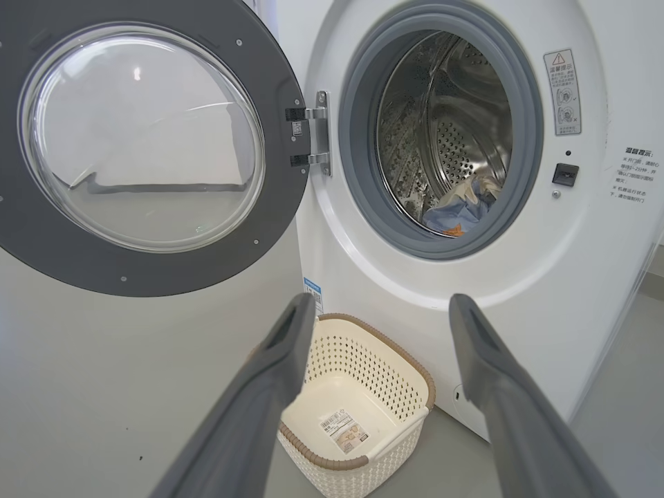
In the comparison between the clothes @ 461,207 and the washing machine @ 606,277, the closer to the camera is the washing machine.
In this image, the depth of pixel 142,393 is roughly 67.8cm.
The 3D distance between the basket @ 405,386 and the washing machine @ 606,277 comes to 33.9cm.
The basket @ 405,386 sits 53.8cm from the camera.
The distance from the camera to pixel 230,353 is 76.1cm.
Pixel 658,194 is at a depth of 25.3cm.
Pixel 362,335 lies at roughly 61.7cm from the camera.
